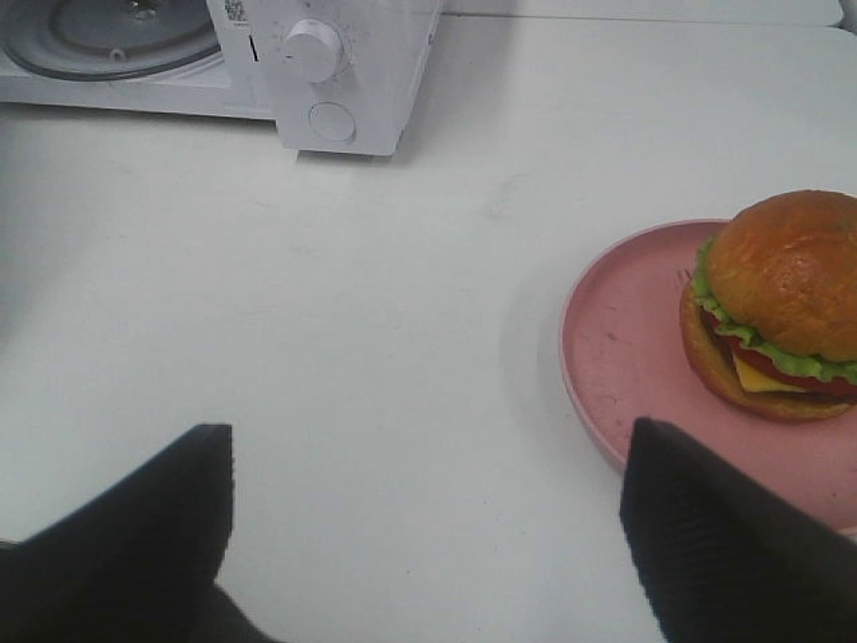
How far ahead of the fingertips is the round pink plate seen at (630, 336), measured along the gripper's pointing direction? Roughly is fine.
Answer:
0.27 meters.
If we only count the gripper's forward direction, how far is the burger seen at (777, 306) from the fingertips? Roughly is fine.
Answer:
0.19 meters.
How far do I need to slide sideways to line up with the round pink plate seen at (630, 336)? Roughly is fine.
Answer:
Right 0.13 meters.
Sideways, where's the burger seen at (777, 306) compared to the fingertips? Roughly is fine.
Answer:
Right 0.17 meters.
